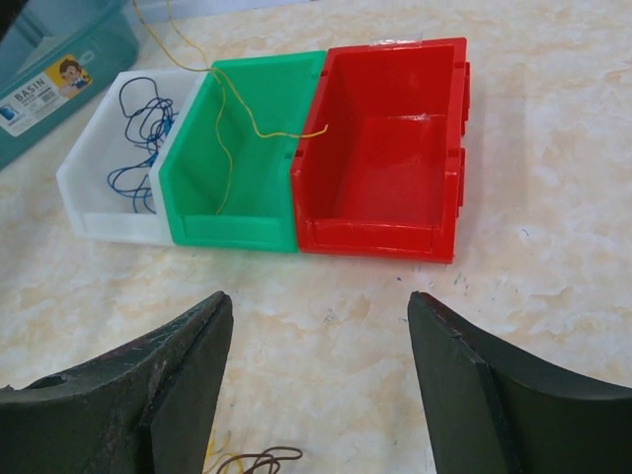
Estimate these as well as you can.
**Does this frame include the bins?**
Yes

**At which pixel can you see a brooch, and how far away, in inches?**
Brooch not found

